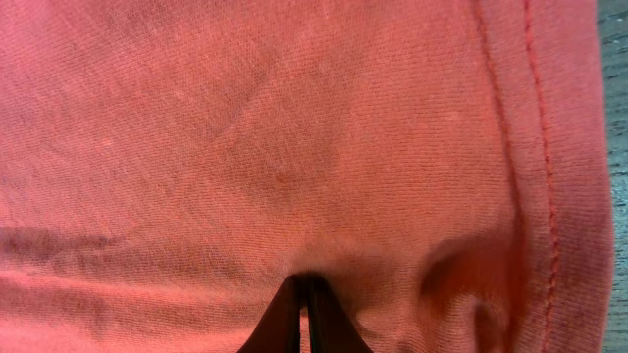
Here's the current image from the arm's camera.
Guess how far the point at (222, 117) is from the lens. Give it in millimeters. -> about 81 millimeters
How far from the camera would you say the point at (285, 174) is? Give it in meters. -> about 0.082 meters
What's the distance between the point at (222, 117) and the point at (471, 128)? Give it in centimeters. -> about 6.1 centimeters
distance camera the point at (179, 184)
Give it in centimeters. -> about 8.9 centimeters
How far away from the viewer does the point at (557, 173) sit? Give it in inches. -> about 2.9 inches
